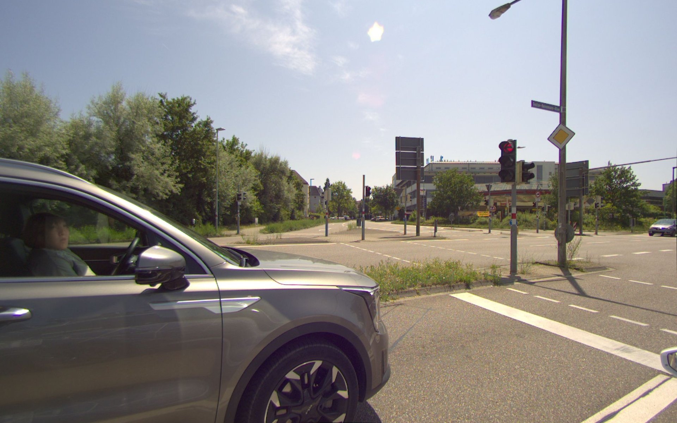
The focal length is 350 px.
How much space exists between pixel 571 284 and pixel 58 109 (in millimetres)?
25059

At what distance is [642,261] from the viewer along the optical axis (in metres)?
11.6

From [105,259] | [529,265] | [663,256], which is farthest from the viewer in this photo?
[663,256]

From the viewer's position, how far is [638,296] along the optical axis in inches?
260

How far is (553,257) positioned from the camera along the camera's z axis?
451 inches

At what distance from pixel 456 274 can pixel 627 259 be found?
28.3 ft

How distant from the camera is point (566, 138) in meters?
10.7

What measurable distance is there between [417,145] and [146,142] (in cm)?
1811

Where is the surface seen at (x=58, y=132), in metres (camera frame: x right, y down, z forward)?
(-14.98, -4.18, 18.39)

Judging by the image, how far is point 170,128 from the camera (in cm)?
2641

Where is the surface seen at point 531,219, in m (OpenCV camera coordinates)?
(27.12, 0.73, 49.49)

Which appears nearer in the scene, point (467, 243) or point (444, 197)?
point (467, 243)

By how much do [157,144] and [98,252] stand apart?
69.8ft

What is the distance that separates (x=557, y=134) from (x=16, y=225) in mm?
12617

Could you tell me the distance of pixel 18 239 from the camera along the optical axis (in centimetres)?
226

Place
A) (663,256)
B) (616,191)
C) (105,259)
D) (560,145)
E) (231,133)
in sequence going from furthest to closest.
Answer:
(616,191)
(231,133)
(663,256)
(560,145)
(105,259)

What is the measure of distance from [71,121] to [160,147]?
464cm

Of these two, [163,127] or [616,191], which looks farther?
[616,191]

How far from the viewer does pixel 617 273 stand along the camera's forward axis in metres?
9.12

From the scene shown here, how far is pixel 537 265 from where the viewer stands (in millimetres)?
9982

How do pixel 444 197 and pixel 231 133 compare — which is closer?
pixel 231 133

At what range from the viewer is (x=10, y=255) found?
2.23m

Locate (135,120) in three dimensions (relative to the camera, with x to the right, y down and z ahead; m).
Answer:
(-12.66, -5.55, 21.38)
